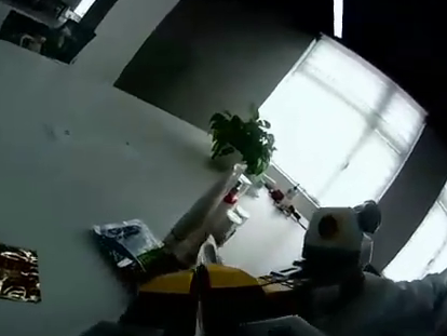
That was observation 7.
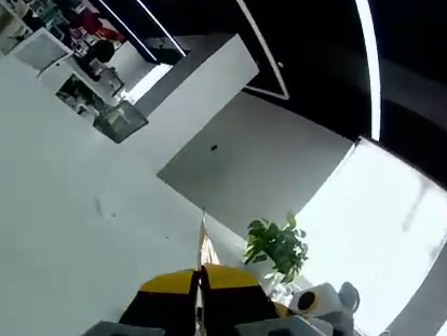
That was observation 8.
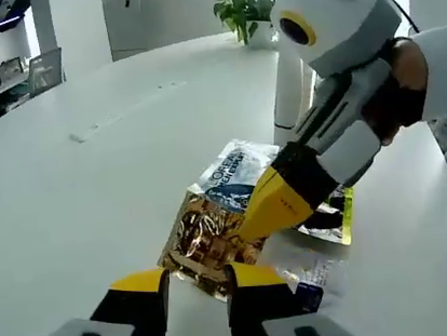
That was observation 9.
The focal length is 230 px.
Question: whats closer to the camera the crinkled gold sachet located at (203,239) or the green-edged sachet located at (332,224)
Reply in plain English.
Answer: That would be the crinkled gold sachet.

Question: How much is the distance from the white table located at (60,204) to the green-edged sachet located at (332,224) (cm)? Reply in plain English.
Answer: 28.2 centimeters

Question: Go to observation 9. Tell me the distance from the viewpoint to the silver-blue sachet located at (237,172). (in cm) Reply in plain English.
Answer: 24.3 centimeters from the camera.

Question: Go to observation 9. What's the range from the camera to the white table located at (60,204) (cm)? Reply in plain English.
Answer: Its depth is about 20.7 centimeters.

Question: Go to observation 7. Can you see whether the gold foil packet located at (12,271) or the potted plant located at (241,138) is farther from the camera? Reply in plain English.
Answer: It would be the potted plant.

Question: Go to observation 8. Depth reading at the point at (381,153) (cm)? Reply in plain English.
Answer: 247.6 centimeters from the camera.

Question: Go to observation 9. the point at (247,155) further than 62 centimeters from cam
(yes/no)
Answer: No

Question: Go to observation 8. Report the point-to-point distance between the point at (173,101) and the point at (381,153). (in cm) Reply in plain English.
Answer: Looks like 283.3 centimeters.

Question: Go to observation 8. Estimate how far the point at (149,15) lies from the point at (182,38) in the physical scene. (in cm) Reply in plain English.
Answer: About 97.0 centimeters apart.

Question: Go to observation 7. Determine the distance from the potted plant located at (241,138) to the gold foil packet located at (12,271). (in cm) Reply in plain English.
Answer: Close to 103.0 centimeters.

